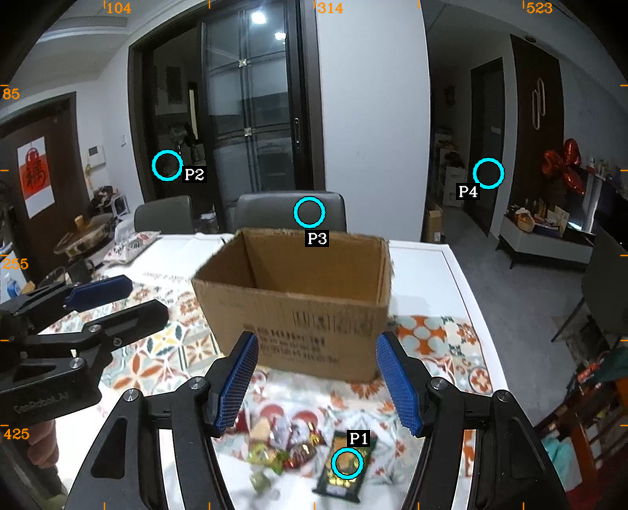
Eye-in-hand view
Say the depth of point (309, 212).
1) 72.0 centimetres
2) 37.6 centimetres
1
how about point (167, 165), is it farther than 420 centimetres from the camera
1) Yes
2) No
2
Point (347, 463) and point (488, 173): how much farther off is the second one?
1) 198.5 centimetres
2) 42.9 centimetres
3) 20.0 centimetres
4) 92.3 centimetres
1
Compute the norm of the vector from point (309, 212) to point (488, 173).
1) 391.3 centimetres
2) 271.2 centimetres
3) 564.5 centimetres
2
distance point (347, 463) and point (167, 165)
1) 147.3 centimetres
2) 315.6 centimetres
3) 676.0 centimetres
2
